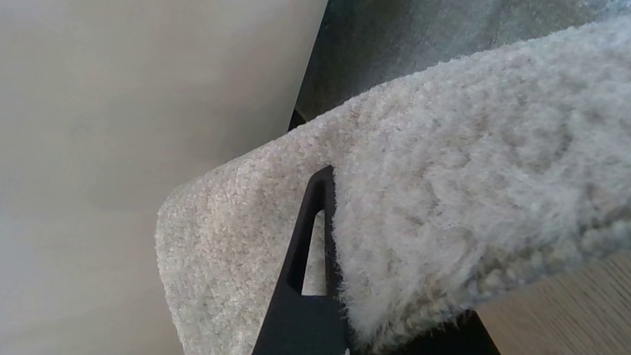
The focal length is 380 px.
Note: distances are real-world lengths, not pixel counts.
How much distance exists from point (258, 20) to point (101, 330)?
1.010 feet

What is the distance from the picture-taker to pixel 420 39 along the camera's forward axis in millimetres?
287

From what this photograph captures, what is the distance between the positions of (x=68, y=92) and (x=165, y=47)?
1.84 inches

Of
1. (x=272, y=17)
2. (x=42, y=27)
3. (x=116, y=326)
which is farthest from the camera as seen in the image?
(x=116, y=326)

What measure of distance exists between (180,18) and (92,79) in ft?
0.158

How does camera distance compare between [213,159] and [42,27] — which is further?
[213,159]

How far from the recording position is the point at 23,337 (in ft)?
0.944

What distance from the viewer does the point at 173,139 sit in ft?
0.722

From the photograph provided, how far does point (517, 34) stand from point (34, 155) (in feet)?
0.888

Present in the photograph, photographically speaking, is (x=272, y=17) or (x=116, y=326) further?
(x=116, y=326)

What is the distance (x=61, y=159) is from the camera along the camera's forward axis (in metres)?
0.194

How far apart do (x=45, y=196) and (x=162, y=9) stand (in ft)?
0.398

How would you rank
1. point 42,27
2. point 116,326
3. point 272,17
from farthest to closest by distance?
point 116,326
point 272,17
point 42,27

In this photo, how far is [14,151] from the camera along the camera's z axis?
0.587ft

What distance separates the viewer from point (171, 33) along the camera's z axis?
0.175 m

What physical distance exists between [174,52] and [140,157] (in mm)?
68

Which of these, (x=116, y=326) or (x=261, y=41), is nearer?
(x=261, y=41)

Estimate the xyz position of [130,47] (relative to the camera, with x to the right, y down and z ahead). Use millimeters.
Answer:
(-82, -57, 170)

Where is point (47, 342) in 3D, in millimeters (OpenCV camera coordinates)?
(-220, 135, 309)

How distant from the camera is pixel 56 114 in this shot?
0.577ft

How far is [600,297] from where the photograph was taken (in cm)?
21.8

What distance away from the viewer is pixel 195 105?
0.211 m

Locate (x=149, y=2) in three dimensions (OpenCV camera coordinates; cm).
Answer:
(-6.9, -7.3, 16.1)
